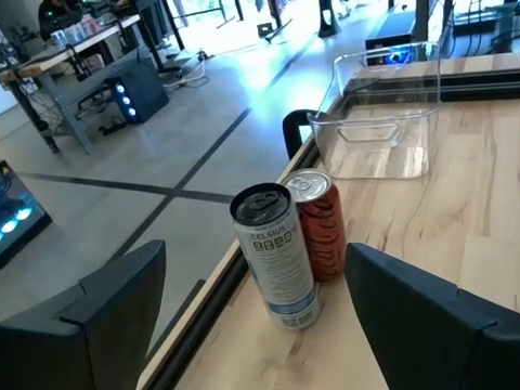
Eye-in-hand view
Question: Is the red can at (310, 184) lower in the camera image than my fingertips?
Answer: No.

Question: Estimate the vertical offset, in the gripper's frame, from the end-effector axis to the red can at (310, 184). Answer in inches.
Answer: Move the gripper 2.1 in down.

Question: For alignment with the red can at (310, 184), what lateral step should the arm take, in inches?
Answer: For the red can at (310, 184): 2.9 in right.

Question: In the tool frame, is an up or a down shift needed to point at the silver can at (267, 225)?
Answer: You'd move down.

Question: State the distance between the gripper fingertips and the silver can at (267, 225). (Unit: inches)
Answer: 6.8 in, roughly.

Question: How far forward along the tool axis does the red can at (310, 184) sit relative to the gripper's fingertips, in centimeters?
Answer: Estimated 24.2 cm.

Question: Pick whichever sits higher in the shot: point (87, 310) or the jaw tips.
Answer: In the shot, the jaw tips appear higher than point (87, 310).

